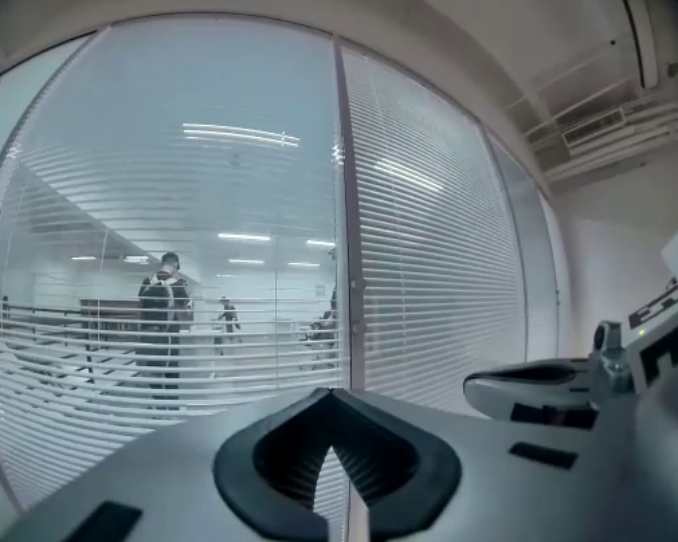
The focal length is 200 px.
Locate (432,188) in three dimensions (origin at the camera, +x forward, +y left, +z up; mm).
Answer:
(605, -298, 267)

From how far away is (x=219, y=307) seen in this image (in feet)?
1.06

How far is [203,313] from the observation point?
0.31 meters

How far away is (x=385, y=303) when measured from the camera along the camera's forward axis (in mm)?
464

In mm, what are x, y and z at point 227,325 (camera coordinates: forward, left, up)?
(325, 201, -95)

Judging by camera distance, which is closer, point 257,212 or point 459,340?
point 257,212

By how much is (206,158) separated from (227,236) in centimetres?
17.6

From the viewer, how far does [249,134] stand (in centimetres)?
38.5

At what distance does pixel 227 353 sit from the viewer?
31.7 centimetres

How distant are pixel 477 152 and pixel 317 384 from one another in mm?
1154

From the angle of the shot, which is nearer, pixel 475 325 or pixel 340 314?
pixel 340 314

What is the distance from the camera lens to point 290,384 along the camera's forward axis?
352mm

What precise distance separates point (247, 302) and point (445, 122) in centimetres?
101.8

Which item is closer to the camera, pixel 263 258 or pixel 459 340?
pixel 263 258

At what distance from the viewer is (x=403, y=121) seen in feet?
2.00

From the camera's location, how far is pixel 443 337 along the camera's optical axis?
53.1 cm

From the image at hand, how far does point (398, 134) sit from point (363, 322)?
0.58 meters

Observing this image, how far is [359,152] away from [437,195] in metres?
0.29

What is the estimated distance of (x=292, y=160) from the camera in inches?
16.51

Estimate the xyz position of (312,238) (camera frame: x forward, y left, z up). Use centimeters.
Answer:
(41.6, 5.5, 6.9)

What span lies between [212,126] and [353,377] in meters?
0.63
